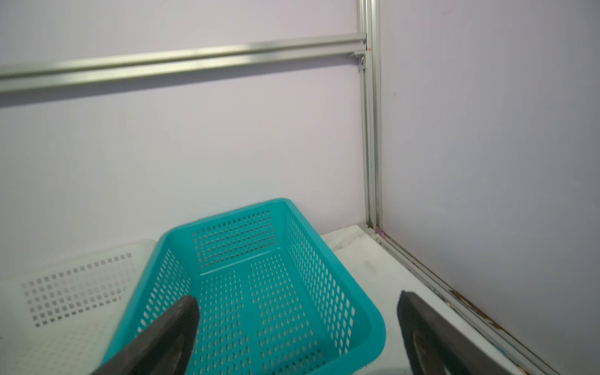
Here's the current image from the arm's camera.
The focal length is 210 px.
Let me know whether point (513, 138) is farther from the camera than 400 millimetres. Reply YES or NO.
NO
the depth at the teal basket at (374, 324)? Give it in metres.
0.204 metres or so.
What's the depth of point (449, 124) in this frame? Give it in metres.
The camera is 0.339 metres from point (449, 124).
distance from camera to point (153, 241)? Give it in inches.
About 15.7 inches.
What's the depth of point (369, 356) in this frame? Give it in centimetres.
Around 18.1 centimetres.
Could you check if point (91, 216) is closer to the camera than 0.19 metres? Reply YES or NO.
NO
